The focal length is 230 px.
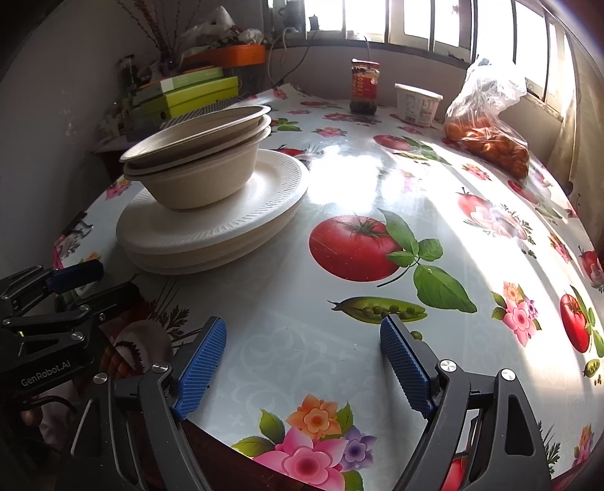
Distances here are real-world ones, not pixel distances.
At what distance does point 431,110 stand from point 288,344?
1.808 ft

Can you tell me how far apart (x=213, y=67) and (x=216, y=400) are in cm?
80.8

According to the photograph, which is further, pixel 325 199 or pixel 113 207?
pixel 113 207

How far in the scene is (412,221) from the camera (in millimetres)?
182

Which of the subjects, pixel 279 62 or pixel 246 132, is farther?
pixel 279 62

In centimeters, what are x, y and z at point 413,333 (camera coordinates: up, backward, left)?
(-4.3, -11.6, -6.3)

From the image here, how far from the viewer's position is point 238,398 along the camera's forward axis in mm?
95

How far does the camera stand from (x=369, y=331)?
0.119 metres

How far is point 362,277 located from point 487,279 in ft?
0.343

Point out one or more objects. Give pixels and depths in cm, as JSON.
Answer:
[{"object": "bowls", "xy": [196, 159], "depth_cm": 12.4}, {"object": "fruit-printed tablecloth", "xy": [378, 170], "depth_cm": 24.4}, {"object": "jar", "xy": [364, 87], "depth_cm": 40.4}]

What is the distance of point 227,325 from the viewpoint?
0.406 ft

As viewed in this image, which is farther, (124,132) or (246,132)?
(124,132)

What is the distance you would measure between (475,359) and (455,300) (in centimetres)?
4.3

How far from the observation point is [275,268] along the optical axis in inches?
5.96

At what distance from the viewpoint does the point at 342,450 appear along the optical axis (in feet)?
0.250

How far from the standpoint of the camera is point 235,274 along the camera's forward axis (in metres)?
0.149

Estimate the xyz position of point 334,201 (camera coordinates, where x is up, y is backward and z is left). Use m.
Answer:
(0.050, -0.201, -0.029)

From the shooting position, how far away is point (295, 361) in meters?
0.109
